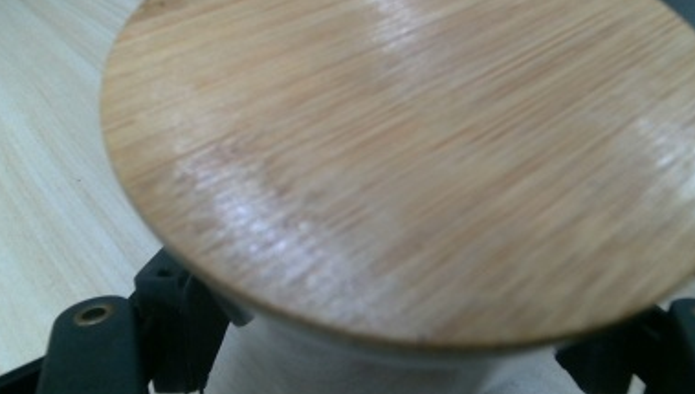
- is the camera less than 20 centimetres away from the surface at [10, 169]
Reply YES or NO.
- YES.
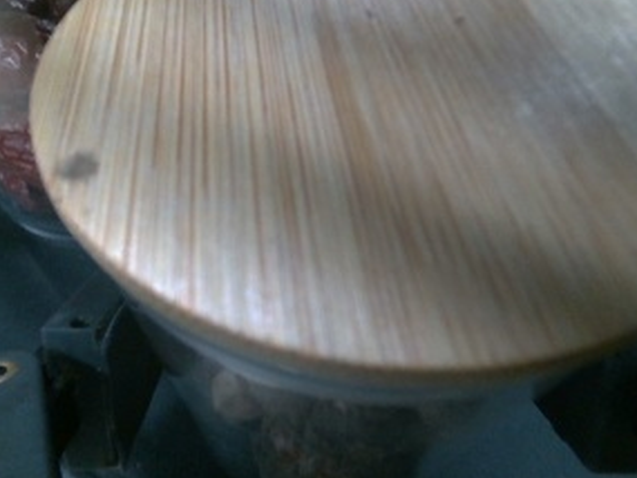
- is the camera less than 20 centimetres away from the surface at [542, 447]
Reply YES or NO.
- YES.
